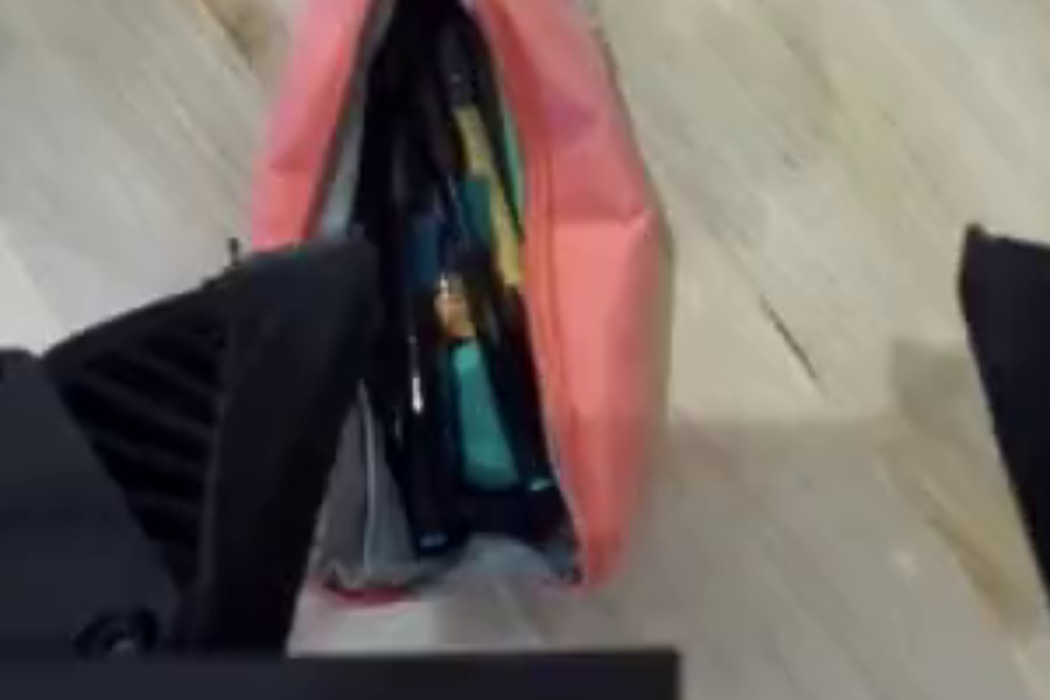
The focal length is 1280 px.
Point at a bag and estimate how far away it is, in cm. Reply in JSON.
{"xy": [453, 145], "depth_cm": 37.6}
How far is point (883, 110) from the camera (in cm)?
41.8
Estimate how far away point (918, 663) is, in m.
0.387
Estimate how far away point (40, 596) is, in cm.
11.2
